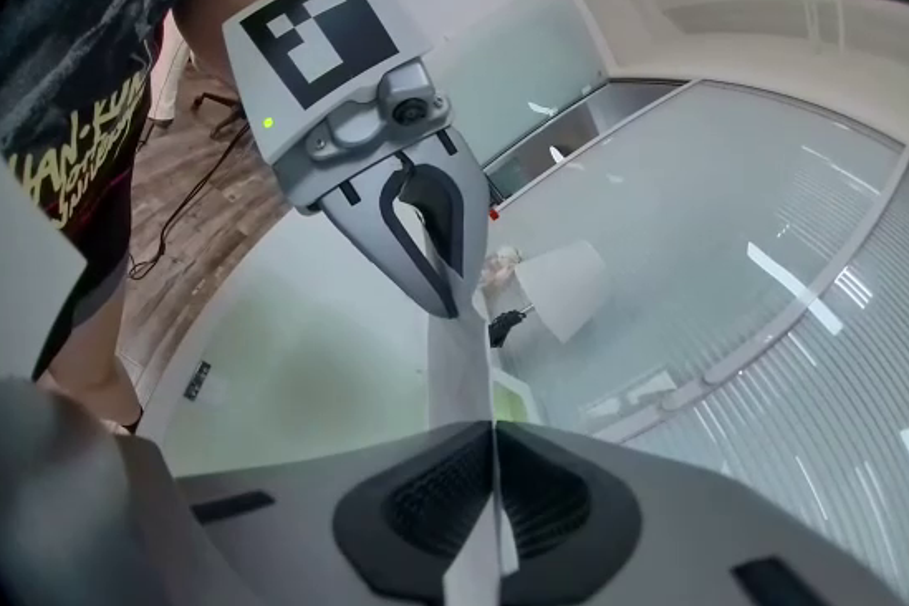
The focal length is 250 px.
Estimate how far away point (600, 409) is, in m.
0.43
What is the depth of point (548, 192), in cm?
91.0
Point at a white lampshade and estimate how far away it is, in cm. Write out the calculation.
Position in the image: (565, 283)
Edges: (534, 307), (605, 268)
Apparent size = sqrt((605 - 534)**2 + (307 - 268)**2) = 81 px
Actual size ~ 14.1 cm
Distance = focal length * actual size / apparent size = 250 * 14.1 / 81 = 43.5 cm
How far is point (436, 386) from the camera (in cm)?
17.3
